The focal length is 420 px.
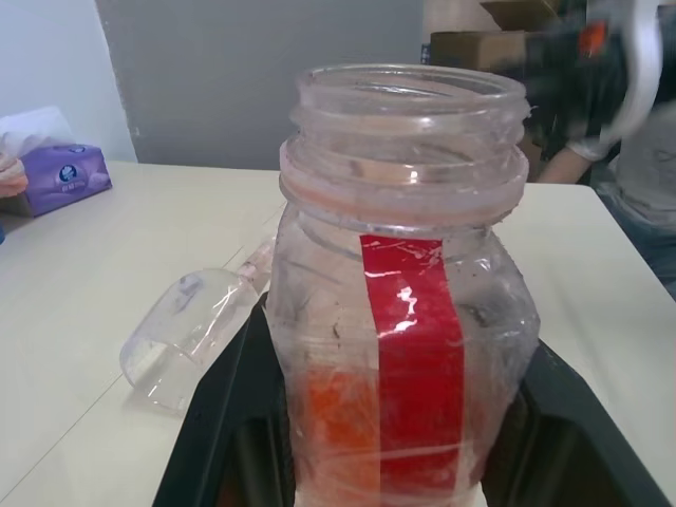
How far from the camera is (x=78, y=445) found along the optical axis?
0.773 ft

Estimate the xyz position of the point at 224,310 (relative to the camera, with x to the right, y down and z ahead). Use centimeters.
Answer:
(-7.3, 3.4, 26.6)

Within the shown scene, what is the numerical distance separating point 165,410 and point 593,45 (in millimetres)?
314

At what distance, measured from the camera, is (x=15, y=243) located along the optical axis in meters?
0.461

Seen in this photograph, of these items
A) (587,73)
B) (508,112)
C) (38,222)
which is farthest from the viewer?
(38,222)

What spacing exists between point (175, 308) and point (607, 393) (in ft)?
0.877

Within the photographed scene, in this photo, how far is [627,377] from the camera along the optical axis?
0.261 m

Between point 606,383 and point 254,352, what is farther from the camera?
point 606,383

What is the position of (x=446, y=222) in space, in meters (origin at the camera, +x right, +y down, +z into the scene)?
(0.016, -0.005, 0.062)

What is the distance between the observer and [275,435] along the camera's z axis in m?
0.061

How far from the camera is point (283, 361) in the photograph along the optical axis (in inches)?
2.54

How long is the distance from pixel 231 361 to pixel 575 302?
1.092 ft

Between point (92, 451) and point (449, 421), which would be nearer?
point (449, 421)

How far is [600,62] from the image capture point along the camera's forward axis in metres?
0.209

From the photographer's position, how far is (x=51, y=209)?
0.532 m

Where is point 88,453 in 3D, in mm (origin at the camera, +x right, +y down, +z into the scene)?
(-141, 111, 231)

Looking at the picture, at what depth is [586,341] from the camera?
291 mm

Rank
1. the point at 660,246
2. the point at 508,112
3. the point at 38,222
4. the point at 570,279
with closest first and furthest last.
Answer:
the point at 508,112 → the point at 570,279 → the point at 38,222 → the point at 660,246

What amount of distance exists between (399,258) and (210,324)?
0.217 meters

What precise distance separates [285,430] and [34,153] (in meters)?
0.620

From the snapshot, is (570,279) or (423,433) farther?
(570,279)

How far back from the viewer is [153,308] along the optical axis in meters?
0.249

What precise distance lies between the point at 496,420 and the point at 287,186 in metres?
0.049
